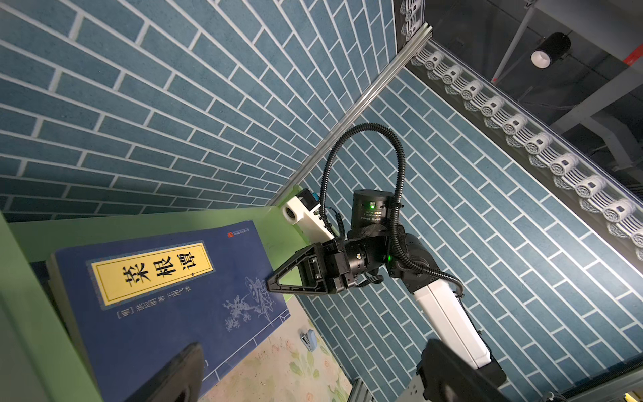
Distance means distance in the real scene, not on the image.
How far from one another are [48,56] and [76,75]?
0.031 m

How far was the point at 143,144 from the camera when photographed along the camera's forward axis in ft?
1.541

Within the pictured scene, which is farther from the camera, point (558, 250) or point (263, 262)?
point (558, 250)

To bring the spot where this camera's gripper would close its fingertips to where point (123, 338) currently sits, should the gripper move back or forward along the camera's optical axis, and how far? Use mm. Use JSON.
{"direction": "forward", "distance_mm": 62}

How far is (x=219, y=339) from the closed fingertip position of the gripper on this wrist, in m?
0.146

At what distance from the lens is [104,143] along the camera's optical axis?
42.5 centimetres

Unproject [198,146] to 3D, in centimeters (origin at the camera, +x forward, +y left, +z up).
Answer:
(55.5, 28.3, 16.9)

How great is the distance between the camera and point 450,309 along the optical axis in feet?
0.982

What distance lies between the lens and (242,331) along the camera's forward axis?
0.227 meters

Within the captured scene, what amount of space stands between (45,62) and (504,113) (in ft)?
3.280

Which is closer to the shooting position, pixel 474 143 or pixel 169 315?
pixel 169 315

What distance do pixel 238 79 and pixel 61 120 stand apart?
30.5 centimetres

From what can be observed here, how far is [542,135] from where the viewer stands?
0.630 metres

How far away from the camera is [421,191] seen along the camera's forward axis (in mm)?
768

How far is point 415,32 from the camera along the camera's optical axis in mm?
749

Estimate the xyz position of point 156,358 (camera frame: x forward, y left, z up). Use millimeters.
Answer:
(166, 115, -95)

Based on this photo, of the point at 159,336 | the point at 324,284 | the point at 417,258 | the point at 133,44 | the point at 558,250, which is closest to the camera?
the point at 159,336

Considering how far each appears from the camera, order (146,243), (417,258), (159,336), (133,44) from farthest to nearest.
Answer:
(133,44), (417,258), (146,243), (159,336)

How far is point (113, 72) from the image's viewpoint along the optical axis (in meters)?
0.359

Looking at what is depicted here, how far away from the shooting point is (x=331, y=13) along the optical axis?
0.518 meters

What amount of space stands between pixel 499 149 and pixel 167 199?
967 mm

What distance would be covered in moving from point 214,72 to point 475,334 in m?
0.612

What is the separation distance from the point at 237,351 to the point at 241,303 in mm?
42

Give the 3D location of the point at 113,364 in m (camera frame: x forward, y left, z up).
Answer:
(0.147, 0.130, -0.088)

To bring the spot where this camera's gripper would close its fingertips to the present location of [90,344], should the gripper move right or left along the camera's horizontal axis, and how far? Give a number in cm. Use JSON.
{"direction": "left", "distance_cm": 14.1}

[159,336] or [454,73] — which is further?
[454,73]

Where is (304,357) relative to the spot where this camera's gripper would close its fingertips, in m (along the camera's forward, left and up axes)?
(0.629, 0.024, -0.359)
